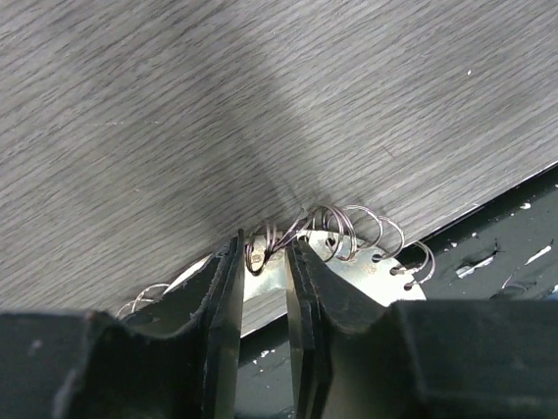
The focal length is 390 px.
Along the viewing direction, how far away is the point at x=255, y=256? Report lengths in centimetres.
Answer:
Depth: 15.9 centimetres.
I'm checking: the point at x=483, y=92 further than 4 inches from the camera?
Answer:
Yep.
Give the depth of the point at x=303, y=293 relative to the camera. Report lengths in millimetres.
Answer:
About 89 millimetres.
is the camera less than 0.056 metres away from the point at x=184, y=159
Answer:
Nope.
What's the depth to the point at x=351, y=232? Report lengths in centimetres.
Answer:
Roughly 16.2 centimetres.
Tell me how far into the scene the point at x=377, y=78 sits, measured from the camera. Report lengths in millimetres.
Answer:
Looks like 140 millimetres.
